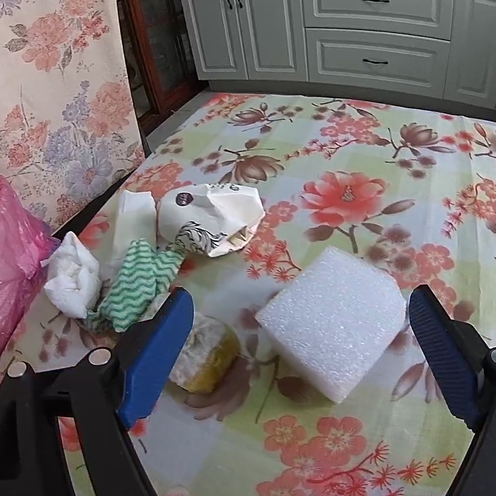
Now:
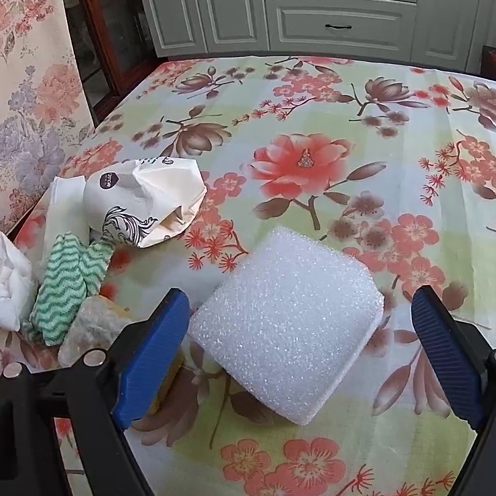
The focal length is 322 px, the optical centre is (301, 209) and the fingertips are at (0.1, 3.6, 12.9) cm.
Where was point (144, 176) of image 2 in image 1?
[217, 199]
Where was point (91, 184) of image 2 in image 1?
[168, 201]
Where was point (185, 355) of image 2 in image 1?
[241, 346]
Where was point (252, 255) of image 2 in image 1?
[304, 269]
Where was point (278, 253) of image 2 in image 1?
[330, 266]
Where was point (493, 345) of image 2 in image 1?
[490, 345]
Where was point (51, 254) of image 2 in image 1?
[126, 256]
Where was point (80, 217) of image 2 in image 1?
[150, 227]
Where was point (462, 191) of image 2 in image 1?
[477, 227]
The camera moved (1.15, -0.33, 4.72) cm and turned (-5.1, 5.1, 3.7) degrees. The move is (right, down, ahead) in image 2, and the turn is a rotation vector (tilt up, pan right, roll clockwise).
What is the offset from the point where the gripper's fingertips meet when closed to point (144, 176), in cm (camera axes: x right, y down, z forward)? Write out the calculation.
In image 1: (217, 199)
Lens distortion: too large to triangulate
Estimated depth ≈ 18.3 cm
Right of the camera ≈ -9.8 cm
Down from the camera ≈ -2.0 cm
Offset = (right, down, depth) − fingertips = (-9.8, -2.0, 18.3) − (0.1, 3.6, 12.9) = (-9.9, -5.6, 5.4) cm
Would the fingertips close on that exact spot? no
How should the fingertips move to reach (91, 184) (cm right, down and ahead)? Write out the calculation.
In image 1: (168, 201)
Lens distortion: too large to triangulate
Estimated depth ≈ 17.6 cm
Right of the camera ≈ -13.6 cm
Down from the camera ≈ -1.6 cm
Offset = (right, down, depth) − fingertips = (-13.6, -1.6, 17.6) − (0.1, 3.6, 12.9) = (-13.7, -5.2, 4.7) cm
Would the fingertips close on that exact spot? no
